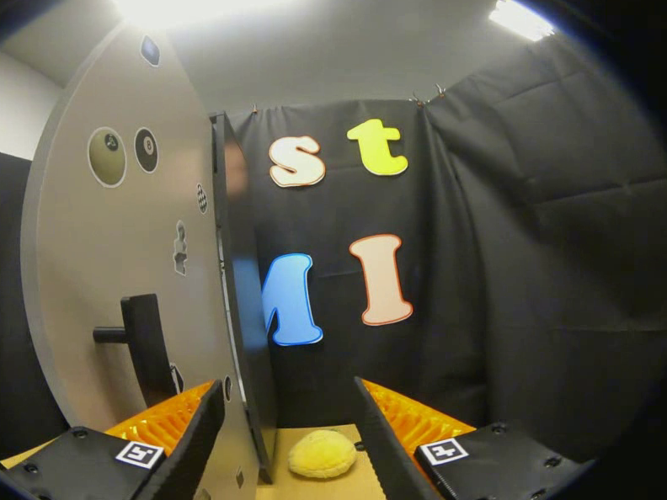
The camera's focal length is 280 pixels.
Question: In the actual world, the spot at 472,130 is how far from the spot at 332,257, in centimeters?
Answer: approx. 60.9 centimeters

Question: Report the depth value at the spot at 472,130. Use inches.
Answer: approx. 26.1 inches

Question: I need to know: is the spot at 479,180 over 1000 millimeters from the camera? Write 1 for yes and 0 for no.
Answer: 0

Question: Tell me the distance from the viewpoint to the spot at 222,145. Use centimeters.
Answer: approx. 40.1 centimeters

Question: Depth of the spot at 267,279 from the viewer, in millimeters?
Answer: approx. 702 millimeters

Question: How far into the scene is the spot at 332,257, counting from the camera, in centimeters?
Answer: approx. 74.7 centimeters

